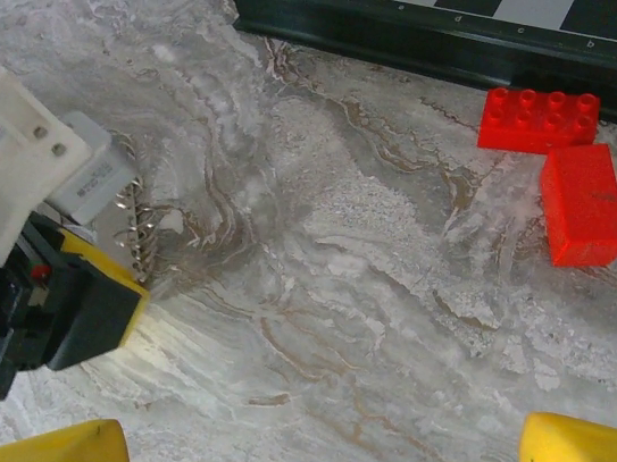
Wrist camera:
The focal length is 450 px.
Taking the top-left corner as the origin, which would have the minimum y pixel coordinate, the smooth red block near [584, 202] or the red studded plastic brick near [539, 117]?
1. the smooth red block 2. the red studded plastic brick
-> 2
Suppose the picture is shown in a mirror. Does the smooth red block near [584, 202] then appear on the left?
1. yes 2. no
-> 1
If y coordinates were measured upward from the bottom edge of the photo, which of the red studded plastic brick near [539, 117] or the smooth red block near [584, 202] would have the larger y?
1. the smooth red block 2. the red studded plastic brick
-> 2
